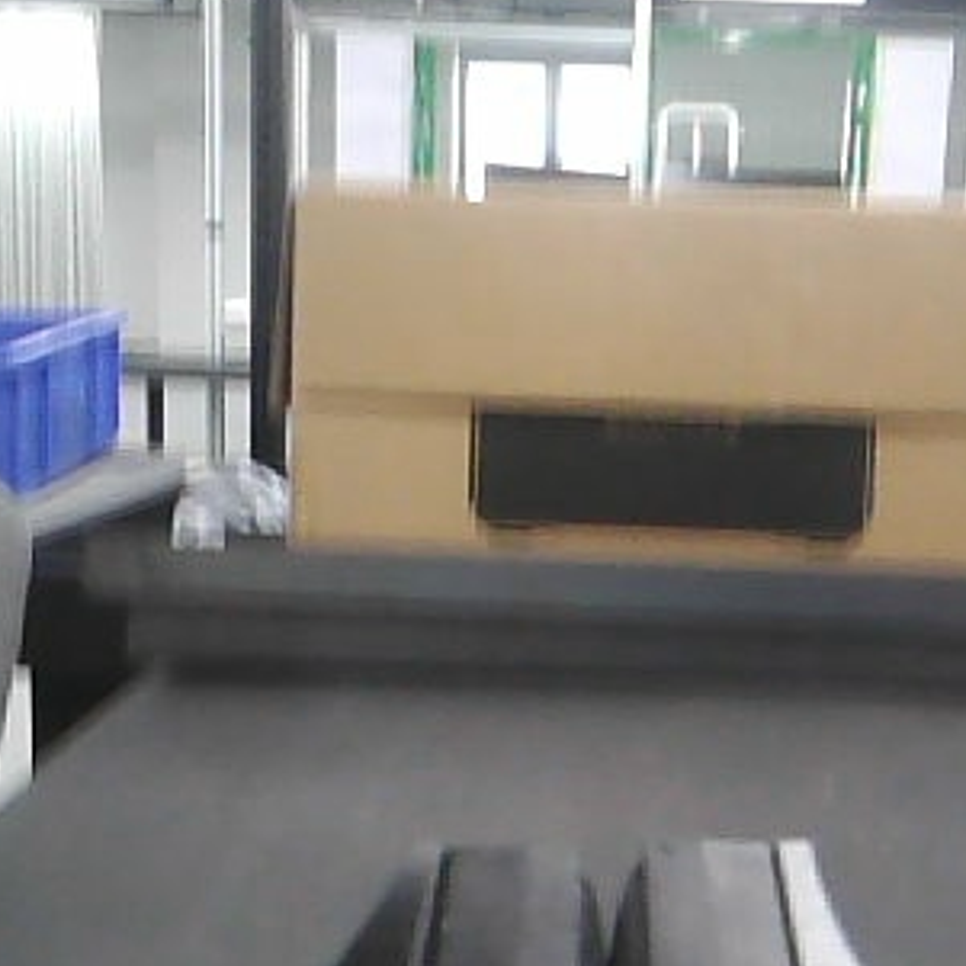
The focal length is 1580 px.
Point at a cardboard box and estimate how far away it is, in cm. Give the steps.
Location: (720, 335)
Edges: (668, 556), (680, 204)
Size in pixels = √((680 − 668)² + (556 − 204)²) = 352 px
Actual size ≈ 20.5 cm
Depth = focal length × actual size / size in pixels = 1580 × 20.5 / 352 = 92.0 cm
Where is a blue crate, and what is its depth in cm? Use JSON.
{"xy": [8, 393], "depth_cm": 141.8}
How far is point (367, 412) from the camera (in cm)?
91.2
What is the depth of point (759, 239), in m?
0.90
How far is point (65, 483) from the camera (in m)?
1.54
